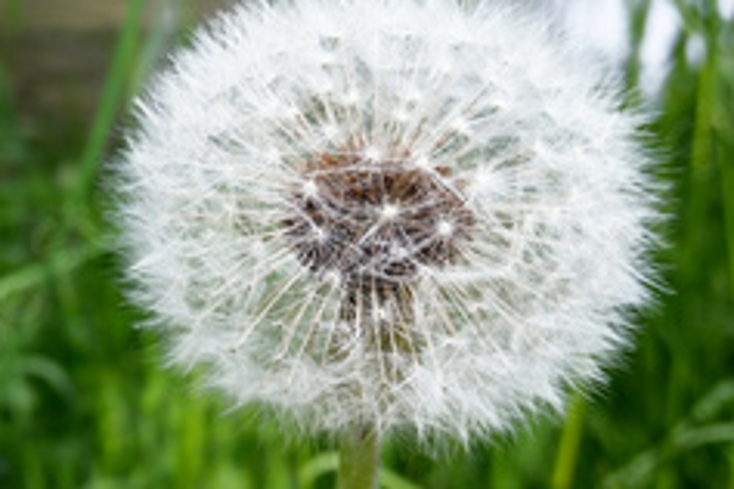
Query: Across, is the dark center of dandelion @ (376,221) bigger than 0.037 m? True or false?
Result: False
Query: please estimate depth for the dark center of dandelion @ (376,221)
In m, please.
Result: Looks like 0.210 m.
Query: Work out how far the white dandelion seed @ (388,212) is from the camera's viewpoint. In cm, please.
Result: 21.0 cm, roughly.
